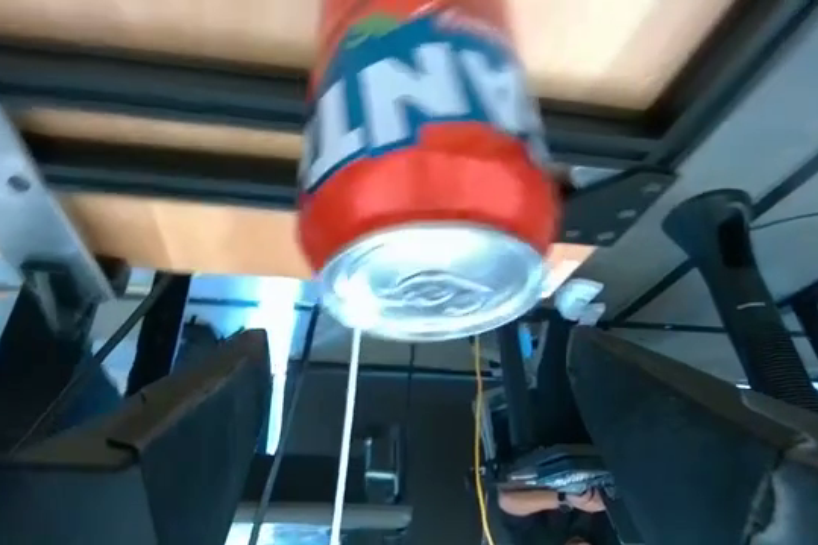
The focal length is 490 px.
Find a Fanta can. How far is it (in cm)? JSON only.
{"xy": [427, 181], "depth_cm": 10.3}
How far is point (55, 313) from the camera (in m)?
0.315
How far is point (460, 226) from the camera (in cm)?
10.4
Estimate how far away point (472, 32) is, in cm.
12.7
